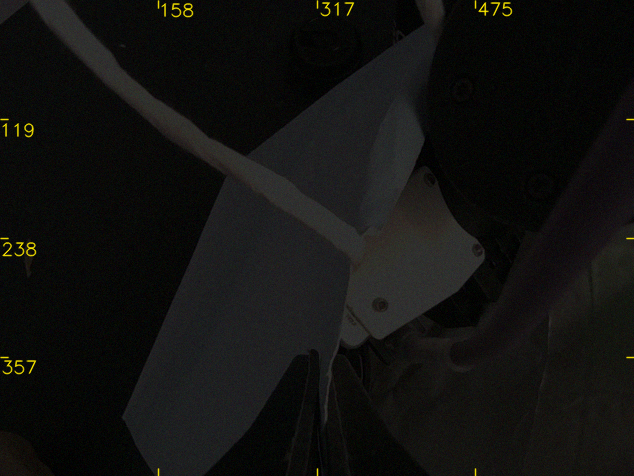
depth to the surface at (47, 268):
36 centimetres
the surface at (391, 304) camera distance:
15 centimetres
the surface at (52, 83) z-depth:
45 centimetres
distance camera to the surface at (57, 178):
40 centimetres
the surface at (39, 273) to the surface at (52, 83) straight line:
24 centimetres
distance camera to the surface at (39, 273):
36 centimetres
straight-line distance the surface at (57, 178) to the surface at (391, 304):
40 centimetres
